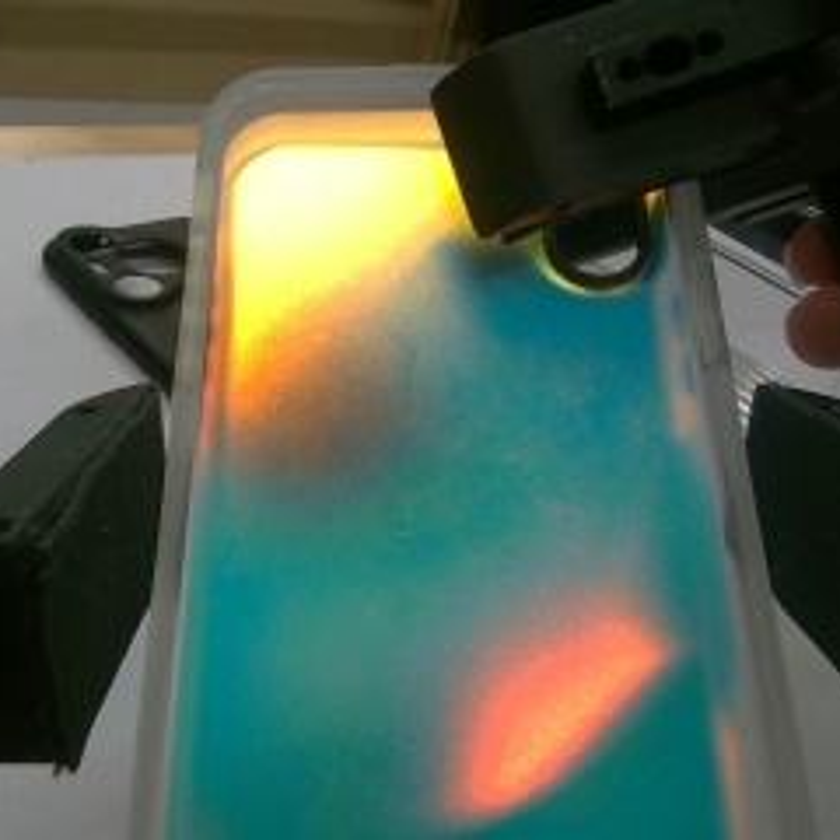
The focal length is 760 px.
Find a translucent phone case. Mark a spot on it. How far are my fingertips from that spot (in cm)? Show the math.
Where the fingertips would meet: at (442, 433), depth: about 11.2 cm
Translucent phone case: at (463, 642), depth: about 8.2 cm
Forward = object depth - fingertip depth = 8.2 - 11.2 = -3.0 cm
Right of the fingertips: about 0.0 cm
Down from the fingertips: about 2.2 cm
Straight-line distance = sqrt(forward^2 + right^2 + down^2) = sqrt((-3.0)^2 + 0.0^2 + 2.2^2) = 3.7 cm
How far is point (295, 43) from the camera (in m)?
1.552
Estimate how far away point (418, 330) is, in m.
0.093
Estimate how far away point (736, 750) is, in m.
0.077
